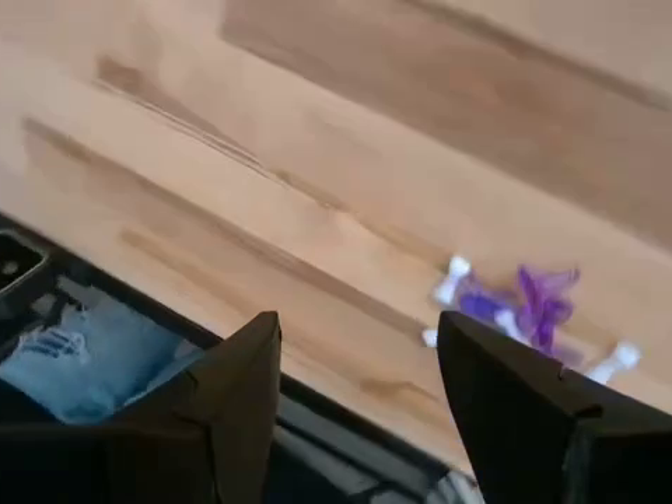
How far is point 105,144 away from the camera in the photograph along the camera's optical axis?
242mm

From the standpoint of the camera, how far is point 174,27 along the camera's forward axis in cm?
19.0

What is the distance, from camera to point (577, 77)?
0.148 m

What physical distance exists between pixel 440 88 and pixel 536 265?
0.082 metres

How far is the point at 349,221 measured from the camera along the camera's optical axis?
0.692ft

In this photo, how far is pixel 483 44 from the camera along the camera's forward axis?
15.3cm

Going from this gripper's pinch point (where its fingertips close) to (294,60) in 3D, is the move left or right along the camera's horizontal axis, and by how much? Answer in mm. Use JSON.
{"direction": "left", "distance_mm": 24}

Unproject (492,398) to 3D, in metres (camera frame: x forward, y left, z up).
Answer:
(0.080, -0.027, -0.026)

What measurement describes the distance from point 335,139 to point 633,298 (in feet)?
0.442

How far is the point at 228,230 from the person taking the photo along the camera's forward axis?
0.242m

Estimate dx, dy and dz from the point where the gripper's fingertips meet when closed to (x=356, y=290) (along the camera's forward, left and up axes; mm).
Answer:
(122, -3, -1)

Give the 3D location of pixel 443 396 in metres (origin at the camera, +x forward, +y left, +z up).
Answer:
(0.249, -0.058, -0.079)

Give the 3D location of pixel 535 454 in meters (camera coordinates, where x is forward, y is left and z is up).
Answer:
(0.068, -0.030, -0.030)

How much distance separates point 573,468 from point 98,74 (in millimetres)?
244

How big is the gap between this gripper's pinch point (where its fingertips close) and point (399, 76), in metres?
0.103

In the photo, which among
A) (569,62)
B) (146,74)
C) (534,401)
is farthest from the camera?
(146,74)

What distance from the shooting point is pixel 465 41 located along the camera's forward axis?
0.505 ft

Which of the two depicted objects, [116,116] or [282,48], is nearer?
[282,48]

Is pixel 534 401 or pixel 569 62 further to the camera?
pixel 569 62

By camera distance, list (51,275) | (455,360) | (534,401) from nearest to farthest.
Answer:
(534,401) < (455,360) < (51,275)

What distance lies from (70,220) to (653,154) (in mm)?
311

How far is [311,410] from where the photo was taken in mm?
303

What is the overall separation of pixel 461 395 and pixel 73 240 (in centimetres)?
29.2

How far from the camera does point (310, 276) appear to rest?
0.783 feet

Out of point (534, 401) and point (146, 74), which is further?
point (146, 74)

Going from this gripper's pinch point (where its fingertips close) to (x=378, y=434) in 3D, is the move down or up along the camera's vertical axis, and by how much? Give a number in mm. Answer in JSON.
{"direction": "down", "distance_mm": 98}
